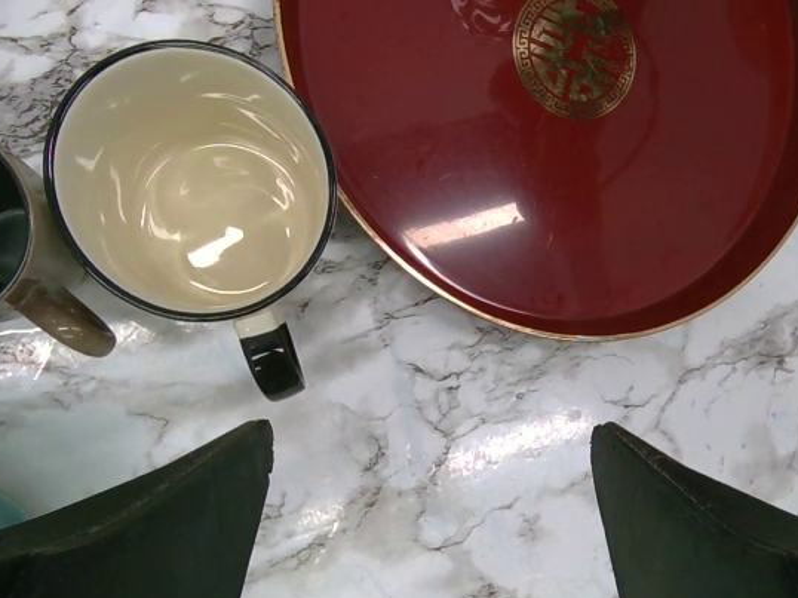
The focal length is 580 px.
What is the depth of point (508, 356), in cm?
30.9
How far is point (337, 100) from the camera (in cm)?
27.4
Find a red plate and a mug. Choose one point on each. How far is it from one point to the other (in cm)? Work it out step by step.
Red plate: pixel (585, 169), depth: about 30.8 cm
Mug: pixel (189, 162), depth: about 25.6 cm
Gap across the image: about 18.8 cm
Depth gap = 30.8 - 25.6 = 5.2 cm
Distance = sqrt(gap across the image^2 + depth gap^2) = sqrt(18.8^2 + 5.2^2) = 19.5 cm
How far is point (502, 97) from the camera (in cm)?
29.4
